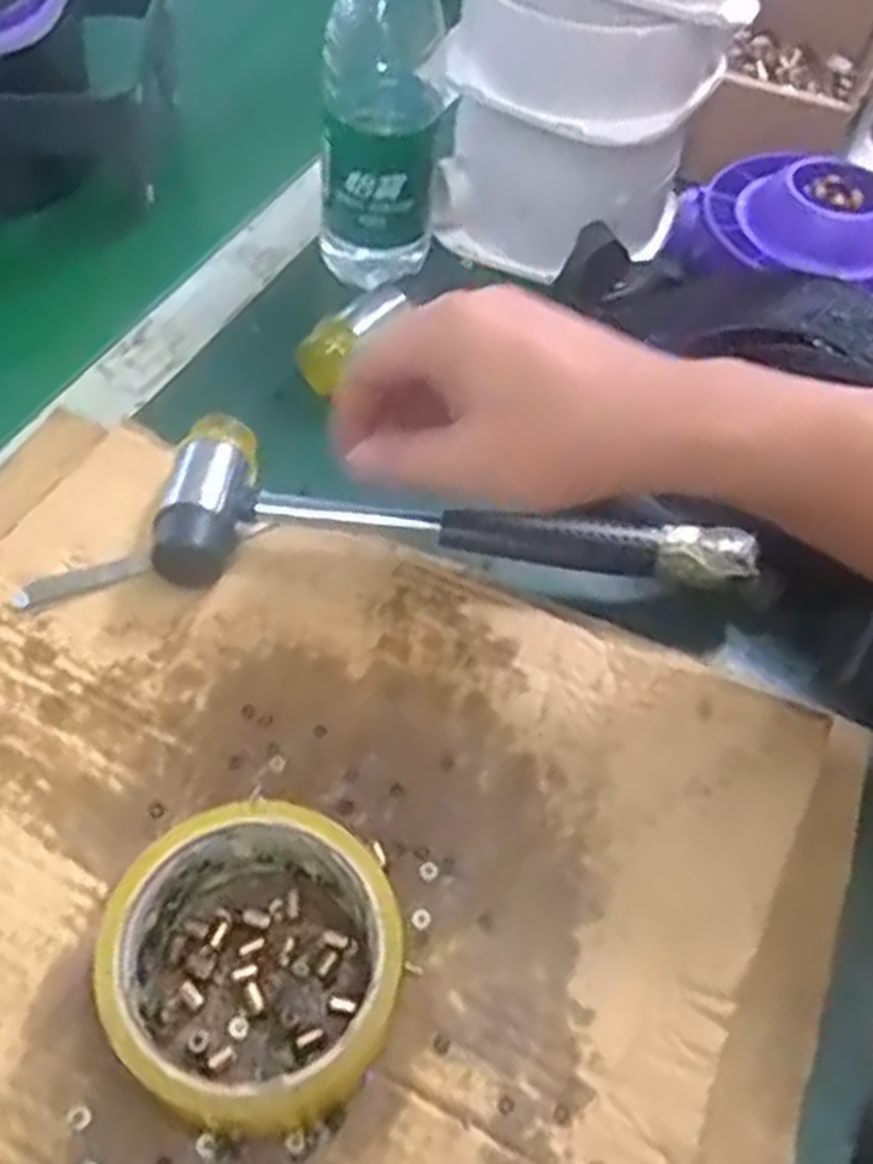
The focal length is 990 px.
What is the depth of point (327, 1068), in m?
0.293
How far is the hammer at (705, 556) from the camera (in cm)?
43.2
